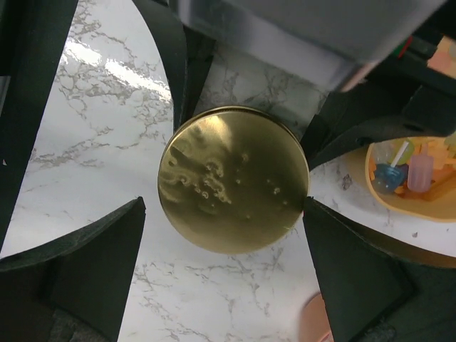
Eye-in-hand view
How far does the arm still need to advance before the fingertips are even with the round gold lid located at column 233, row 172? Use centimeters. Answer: Approx. 1.4 cm.
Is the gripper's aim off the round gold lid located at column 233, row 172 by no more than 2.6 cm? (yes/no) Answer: Yes
